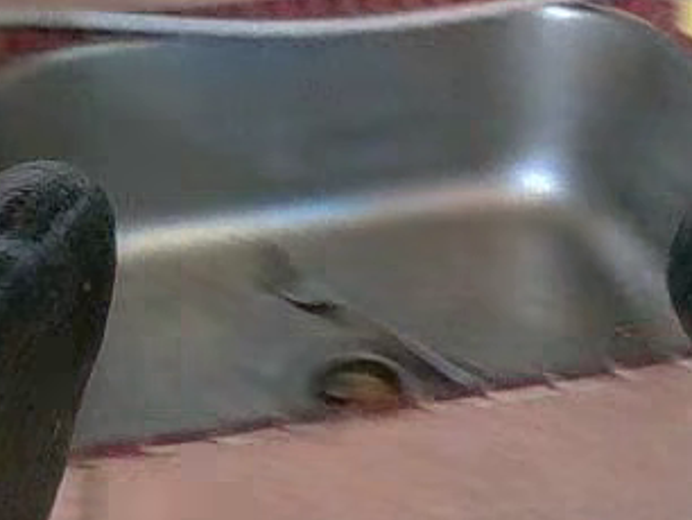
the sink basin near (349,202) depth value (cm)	59.8
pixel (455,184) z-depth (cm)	60.7
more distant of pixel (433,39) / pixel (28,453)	pixel (433,39)
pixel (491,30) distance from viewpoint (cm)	54.3
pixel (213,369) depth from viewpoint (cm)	51.8
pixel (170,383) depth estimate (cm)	50.9
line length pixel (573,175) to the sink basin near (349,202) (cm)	14.5
